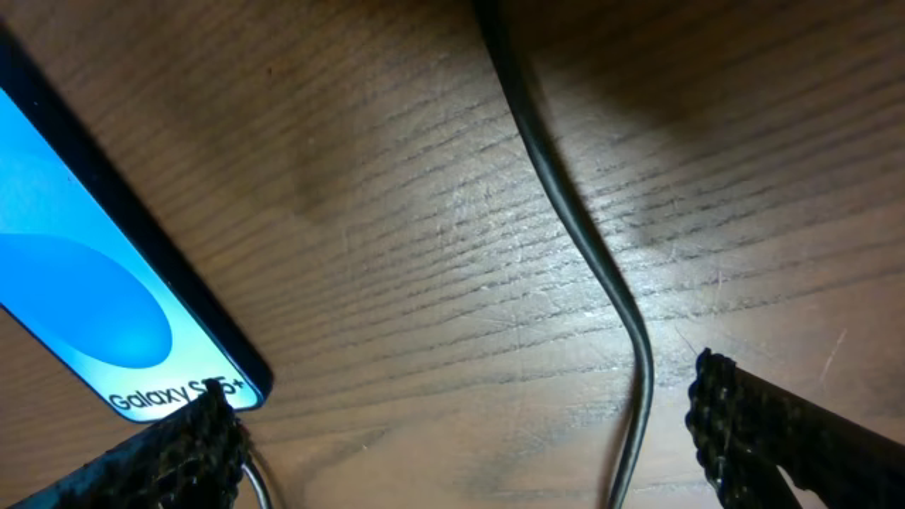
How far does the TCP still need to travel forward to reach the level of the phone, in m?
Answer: 0.053 m
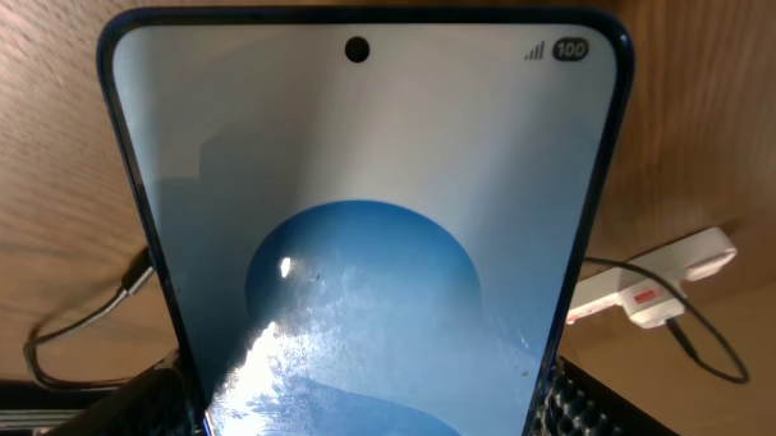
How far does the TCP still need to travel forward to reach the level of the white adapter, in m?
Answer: 0.259 m
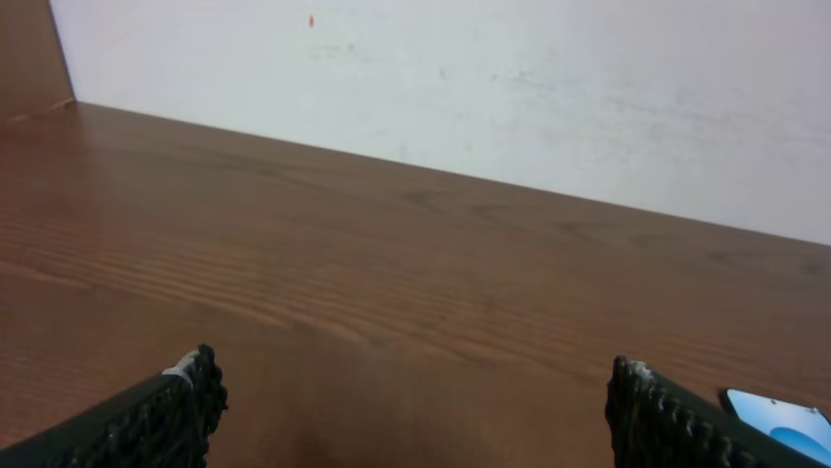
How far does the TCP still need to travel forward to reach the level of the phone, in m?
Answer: 0.145 m
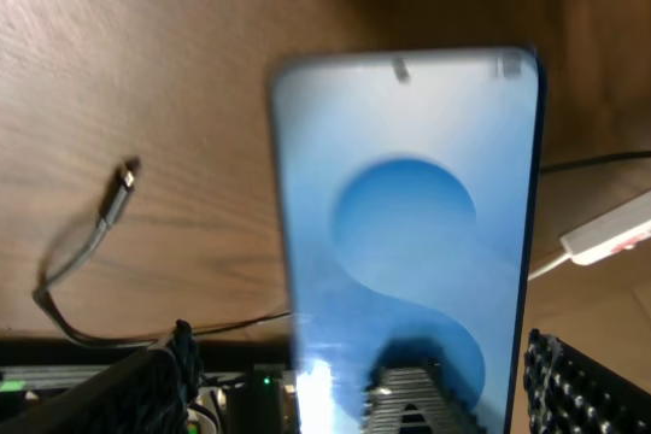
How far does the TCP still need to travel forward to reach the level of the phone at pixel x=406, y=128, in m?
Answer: 0.034 m
